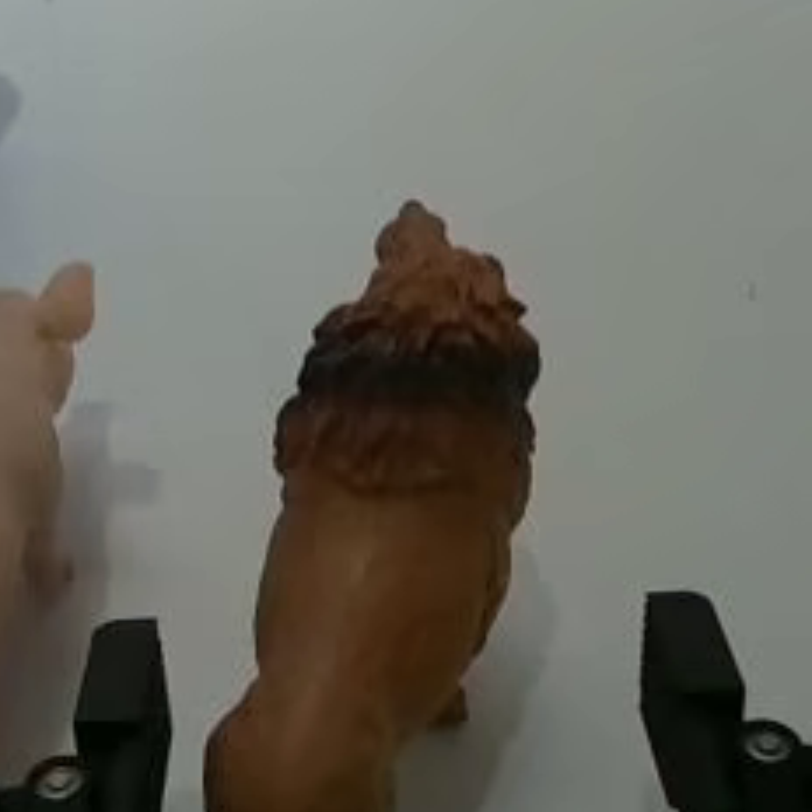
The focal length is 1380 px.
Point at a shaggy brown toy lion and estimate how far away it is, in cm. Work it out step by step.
Location: (407, 432)
Opposite edges: (264, 567), (490, 617)
Apparent size = √((490 - 264)² + (617 - 567)²) = 231 px
True size ≈ 2.9 cm
Depth = focal length × true size / apparent size = 1380 × 2.9 / 231 = 17.3 cm
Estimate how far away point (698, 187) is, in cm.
30.5
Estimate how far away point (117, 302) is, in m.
0.275
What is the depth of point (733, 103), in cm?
32.6
